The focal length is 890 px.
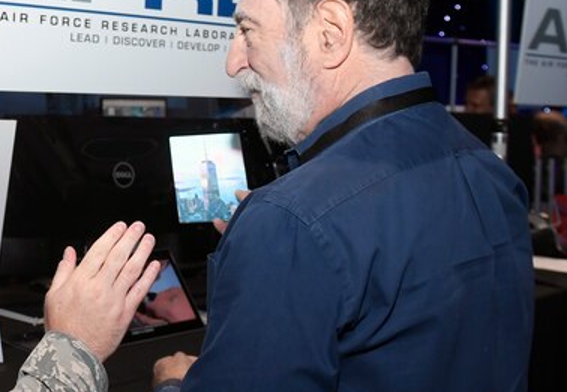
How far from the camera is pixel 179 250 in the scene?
2132 millimetres

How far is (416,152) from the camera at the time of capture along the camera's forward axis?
1.20 meters

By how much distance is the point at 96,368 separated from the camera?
112 centimetres

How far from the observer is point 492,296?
1245 mm

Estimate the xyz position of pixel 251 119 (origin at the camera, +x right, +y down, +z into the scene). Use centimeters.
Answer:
(-9, -20, 233)

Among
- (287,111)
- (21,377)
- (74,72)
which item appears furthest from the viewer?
(74,72)

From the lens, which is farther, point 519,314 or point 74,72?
point 74,72

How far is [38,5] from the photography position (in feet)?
6.72

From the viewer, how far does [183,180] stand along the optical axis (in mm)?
2137

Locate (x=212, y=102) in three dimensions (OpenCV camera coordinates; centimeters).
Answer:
(-22, -29, 278)

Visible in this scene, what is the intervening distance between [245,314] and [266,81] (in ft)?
1.28

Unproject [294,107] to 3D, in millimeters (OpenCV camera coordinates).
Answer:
(15, -126, 1284)

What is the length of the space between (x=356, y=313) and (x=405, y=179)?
19 centimetres

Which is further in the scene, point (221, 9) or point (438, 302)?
point (221, 9)

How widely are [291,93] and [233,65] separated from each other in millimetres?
132

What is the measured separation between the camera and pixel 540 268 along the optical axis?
10.5 ft

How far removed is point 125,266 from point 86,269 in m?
0.06

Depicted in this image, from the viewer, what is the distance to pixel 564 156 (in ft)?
12.8

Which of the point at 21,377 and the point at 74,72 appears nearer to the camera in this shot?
the point at 21,377

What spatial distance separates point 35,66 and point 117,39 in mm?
262

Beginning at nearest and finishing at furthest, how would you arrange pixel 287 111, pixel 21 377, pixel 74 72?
pixel 21 377 → pixel 287 111 → pixel 74 72

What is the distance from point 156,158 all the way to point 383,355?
1074 millimetres

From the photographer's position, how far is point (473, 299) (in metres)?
1.20
